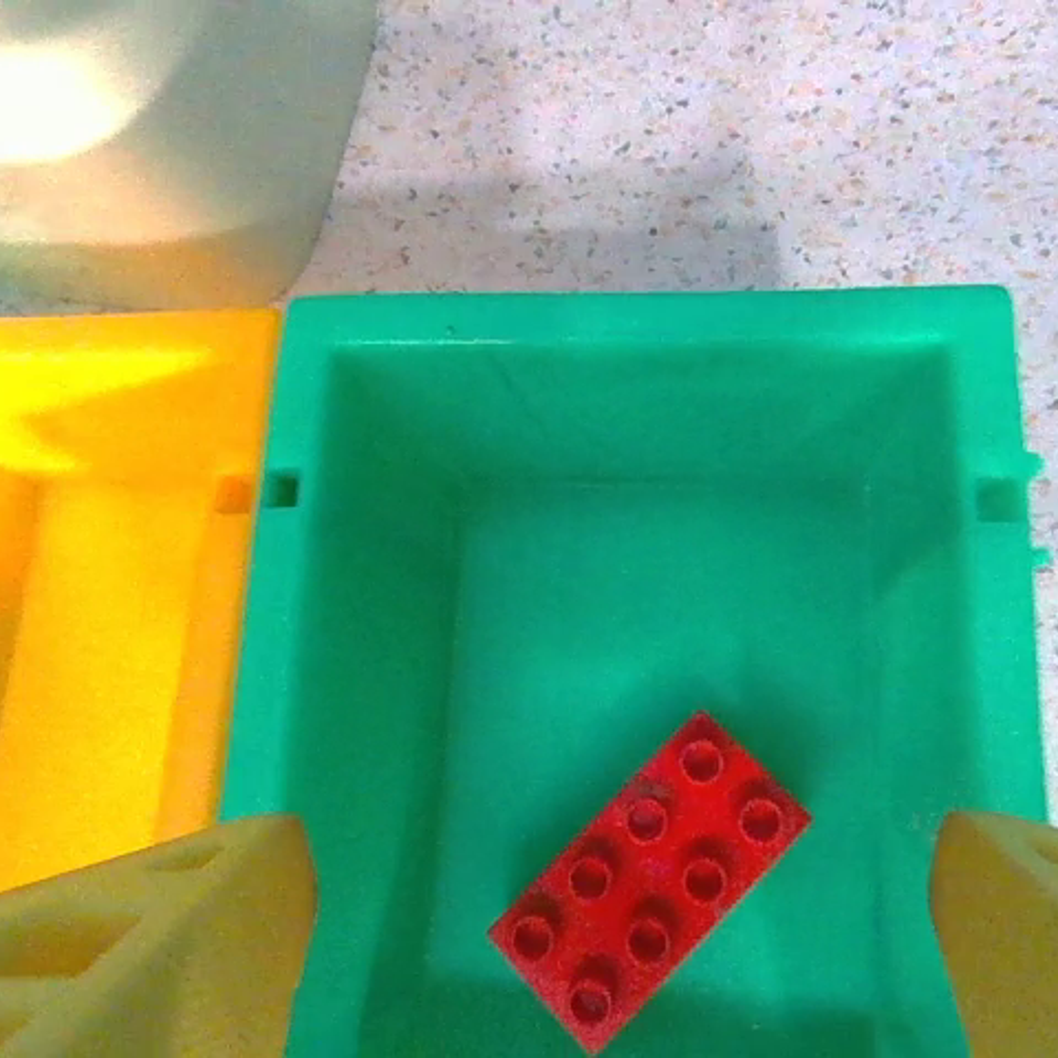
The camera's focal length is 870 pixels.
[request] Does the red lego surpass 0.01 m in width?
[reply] Yes
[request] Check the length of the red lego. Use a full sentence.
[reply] The span of the red lego along its longest direction is 0.063 m.
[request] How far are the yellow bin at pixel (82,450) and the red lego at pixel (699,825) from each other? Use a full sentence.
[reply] The 3D distance between the yellow bin at pixel (82,450) and the red lego at pixel (699,825) comes to 0.165 m.
